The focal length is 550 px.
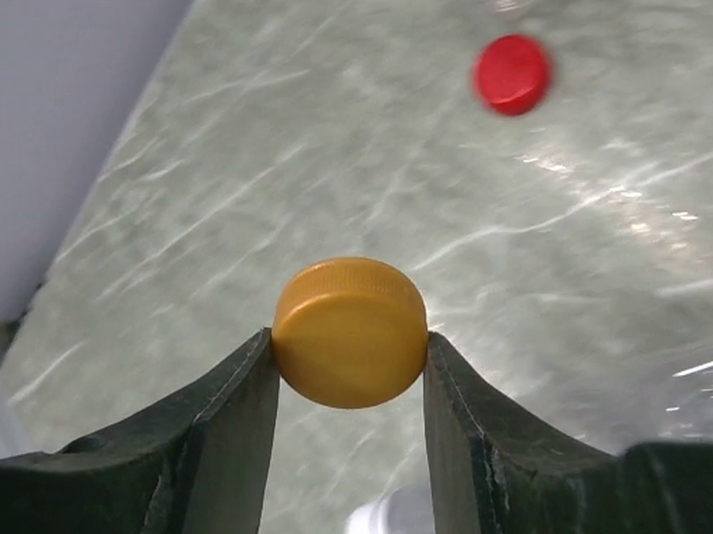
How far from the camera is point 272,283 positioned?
30.2cm

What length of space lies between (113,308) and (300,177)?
17.1cm

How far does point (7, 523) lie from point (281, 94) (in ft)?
0.93

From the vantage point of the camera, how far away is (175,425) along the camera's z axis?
3.28 inches

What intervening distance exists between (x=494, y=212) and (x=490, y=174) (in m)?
0.02

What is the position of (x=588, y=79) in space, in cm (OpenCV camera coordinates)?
(9.4, -7.6, 22.2)

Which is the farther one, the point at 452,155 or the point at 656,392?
the point at 452,155

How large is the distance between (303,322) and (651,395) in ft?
0.48

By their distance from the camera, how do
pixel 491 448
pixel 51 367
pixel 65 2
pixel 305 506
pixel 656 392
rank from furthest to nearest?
pixel 51 367 > pixel 65 2 > pixel 305 506 > pixel 656 392 > pixel 491 448

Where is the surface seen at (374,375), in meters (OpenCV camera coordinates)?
(0.005, 0.027, 0.138)

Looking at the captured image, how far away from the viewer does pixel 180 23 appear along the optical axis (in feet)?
1.18

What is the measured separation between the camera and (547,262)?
0.23m

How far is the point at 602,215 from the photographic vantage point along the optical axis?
216 mm

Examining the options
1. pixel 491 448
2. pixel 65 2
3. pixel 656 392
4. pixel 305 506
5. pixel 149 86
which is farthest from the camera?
pixel 149 86

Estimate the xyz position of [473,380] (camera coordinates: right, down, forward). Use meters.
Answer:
(0.022, 0.022, 0.105)

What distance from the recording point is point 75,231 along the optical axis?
0.40m

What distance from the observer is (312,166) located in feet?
0.96

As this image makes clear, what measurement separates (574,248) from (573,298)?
0.02m

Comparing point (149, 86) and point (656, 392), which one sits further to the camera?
point (149, 86)

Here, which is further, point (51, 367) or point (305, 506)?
point (51, 367)

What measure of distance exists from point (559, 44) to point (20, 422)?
0.45 m

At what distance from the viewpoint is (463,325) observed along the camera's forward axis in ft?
0.80

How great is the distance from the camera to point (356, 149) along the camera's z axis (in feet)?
0.91
